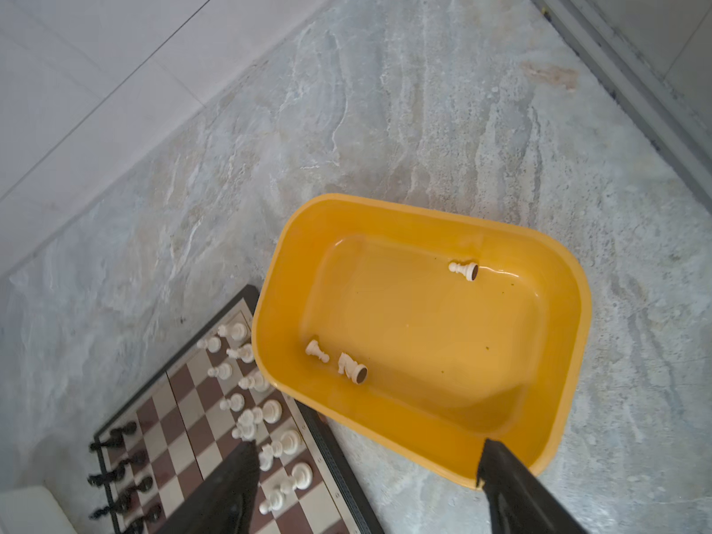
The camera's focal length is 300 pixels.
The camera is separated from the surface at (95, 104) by 46.1 cm.
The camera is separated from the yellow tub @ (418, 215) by 24.0 cm.
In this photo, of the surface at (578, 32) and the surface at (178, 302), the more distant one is the surface at (178, 302).
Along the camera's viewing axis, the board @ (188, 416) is 34.1 cm out.
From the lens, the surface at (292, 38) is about 44.4 cm away.
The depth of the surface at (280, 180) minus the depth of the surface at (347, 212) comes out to 10.3 cm.
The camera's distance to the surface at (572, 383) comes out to 17.2 cm.
